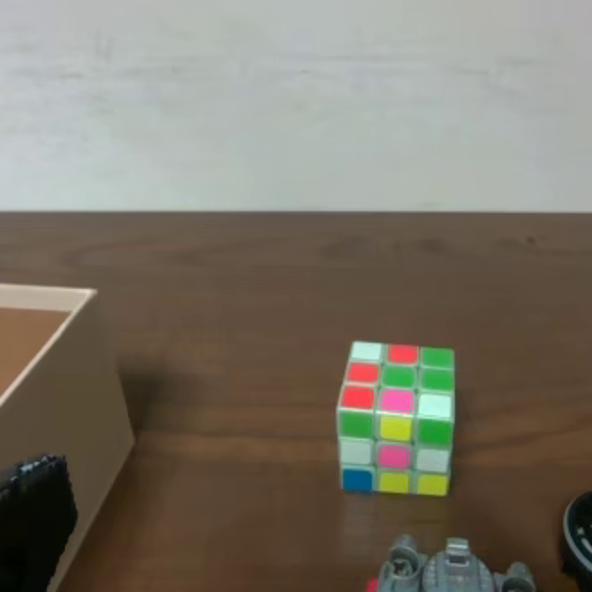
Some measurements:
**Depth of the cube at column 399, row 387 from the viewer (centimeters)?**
28.6

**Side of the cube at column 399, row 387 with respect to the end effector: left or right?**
right

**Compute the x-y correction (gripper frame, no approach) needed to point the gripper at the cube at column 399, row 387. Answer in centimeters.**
right 2.8, down 9.0

